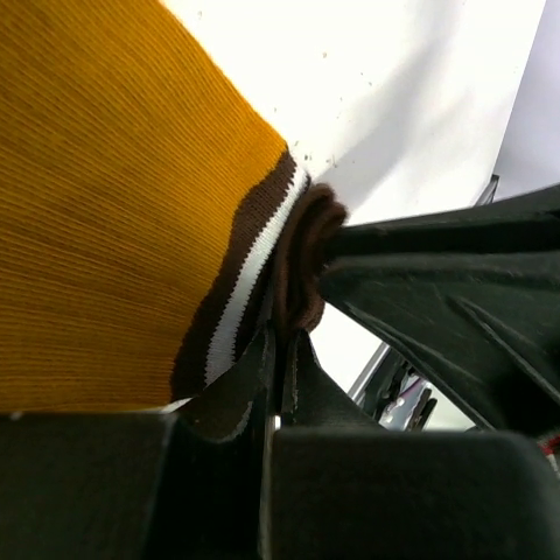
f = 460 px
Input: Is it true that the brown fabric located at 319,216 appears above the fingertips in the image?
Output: Yes.
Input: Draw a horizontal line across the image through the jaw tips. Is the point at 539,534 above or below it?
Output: Below.
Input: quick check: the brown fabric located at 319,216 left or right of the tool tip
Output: Right.
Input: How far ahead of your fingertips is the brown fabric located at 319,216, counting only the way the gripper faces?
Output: Roughly 3.0 centimeters.
